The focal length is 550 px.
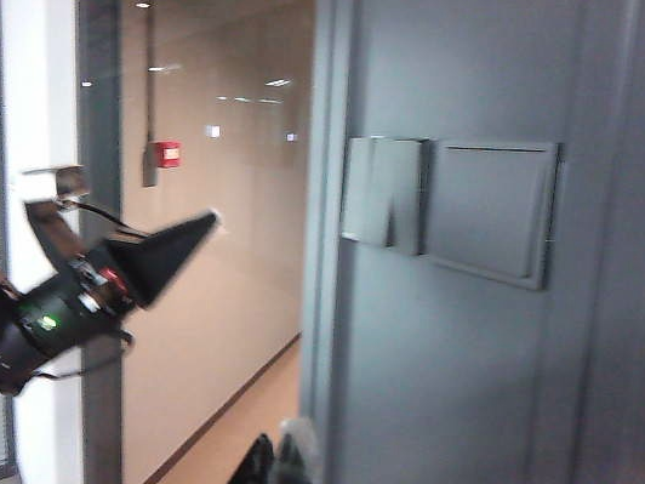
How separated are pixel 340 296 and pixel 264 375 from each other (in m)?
2.965

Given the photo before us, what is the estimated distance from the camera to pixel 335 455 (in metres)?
0.543

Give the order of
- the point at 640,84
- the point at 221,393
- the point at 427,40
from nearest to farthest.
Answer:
the point at 640,84
the point at 427,40
the point at 221,393

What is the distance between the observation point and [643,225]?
29.7cm

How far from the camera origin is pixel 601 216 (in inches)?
12.40

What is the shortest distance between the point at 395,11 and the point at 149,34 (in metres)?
1.659

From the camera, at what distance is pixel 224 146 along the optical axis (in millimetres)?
2377

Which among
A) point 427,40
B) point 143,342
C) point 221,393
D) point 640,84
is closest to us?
point 640,84

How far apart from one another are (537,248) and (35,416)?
4.428 ft

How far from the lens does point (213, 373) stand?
2731mm

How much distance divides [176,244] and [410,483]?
0.276 m

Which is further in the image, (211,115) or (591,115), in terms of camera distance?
(211,115)

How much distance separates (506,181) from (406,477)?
10.52 inches

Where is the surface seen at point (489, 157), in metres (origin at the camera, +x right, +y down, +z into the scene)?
(0.112, -0.057, 0.370)

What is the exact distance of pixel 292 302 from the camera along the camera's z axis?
337.5cm

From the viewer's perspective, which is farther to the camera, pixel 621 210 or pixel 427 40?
pixel 427 40

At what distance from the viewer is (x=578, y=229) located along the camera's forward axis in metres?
0.326

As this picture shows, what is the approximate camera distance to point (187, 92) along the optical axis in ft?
6.850

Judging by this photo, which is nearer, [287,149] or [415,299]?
[415,299]

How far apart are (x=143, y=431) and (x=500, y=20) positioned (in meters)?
2.330

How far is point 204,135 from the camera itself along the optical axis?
2.226 metres

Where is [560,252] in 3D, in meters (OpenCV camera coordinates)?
(0.146, 0.007, 0.337)

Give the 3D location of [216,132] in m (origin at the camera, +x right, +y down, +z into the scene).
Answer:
(-0.443, -0.456, 2.301)
